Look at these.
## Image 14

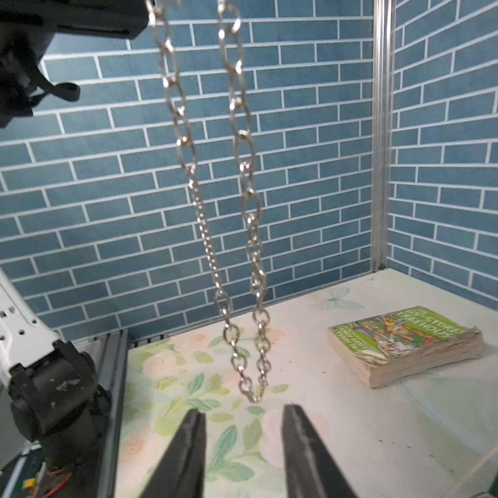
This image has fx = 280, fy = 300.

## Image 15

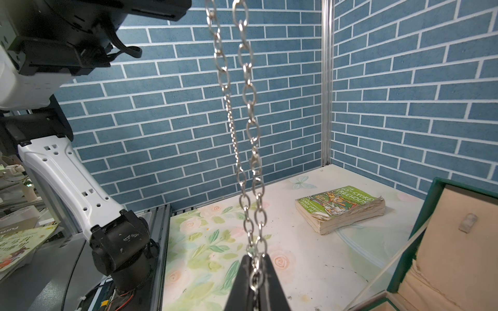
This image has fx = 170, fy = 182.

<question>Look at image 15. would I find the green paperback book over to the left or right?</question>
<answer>right</answer>
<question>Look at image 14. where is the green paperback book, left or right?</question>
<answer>right</answer>
